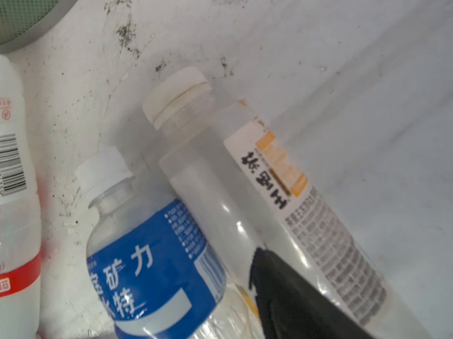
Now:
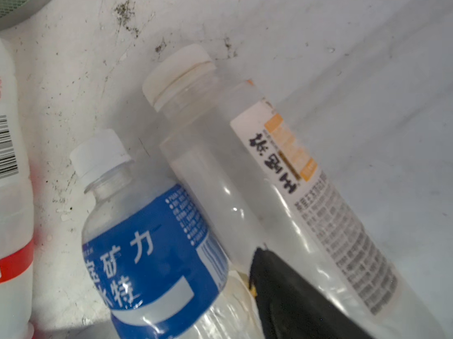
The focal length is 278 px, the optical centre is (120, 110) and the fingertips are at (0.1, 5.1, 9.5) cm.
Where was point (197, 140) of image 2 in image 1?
[195, 157]
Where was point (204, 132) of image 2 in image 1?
[200, 149]
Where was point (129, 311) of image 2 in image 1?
[130, 321]
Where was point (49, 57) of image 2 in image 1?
[55, 77]
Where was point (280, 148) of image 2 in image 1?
[271, 166]
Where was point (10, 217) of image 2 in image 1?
[18, 231]
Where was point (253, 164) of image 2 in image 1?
[245, 181]
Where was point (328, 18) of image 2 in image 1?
[319, 38]
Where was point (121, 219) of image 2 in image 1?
[123, 233]
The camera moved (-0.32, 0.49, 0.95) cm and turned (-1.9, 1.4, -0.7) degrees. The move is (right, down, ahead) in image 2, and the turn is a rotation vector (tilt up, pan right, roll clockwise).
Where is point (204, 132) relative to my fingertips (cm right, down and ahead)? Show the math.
Same point in image 1: (200, 149)
Lens distortion: small
Corrected for the turn = (200, 149) rotated by (1.9, -1.4, 0.7) degrees = (192, 140)
Shift in x = 192 - 204 = -12 px
Pixels from centre = 192 - 120 = 72 px
Depth = (focal length × move right - pixels from centre × move ahead) / shift = (278 × (-0.32) - 72 × 0.95) / (-12) = (-88.96 - 68.4) / (-12) = -157.36 / (-12) = 13.1 cm
Right of the camera = (x - centre x) × depth / focal length = (204 - 120) × 13.1 / 278 = 4.0 cm
Down from the camera = (y - centre y) × depth / focal length = (132 - 110) × 13.1 / 278 = 1.0 cm
Offset = (right, down, depth) - fingertips = (4.0, 1.0, 13.1) - (0.1, 5.1, 9.5) = (3.9, -4.1, 3.6) cm
Between the fingers? no
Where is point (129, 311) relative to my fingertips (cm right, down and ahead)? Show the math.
Same point in image 1: (130, 321)
Lens distortion: small
Corrected for the turn = (130, 321) rotated by (1.9, -1.4, 0.7) degrees = (121, 307)
Shift in x = 121 - 129 = -8 px, too small to triangulate
Depth ≈ 11.6 cm
Right of the camera ≈ 0.4 cm
Down from the camera ≈ 7.8 cm
Offset = (right, down, depth) - fingertips = (0.4, 7.8, 11.6) - (0.1, 5.1, 9.5) = (0.3, 2.7, 2.1) cm
Between the fingers? no
